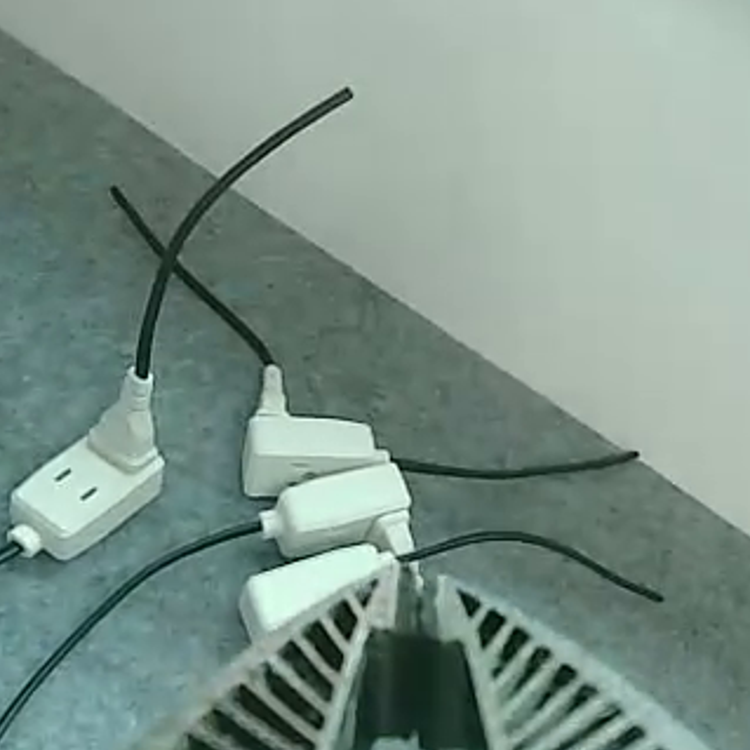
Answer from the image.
[INFO] the white plug seen at 325,513 grip opening: 24 mm
[INFO] the white plug seen at 325,513 depth estimate: 358 mm
[INFO] real length of the white plug seen at 325,513: 53 mm
[INFO] real distance the white plug seen at 325,513 to the white connector seen at 78,497: 80 mm
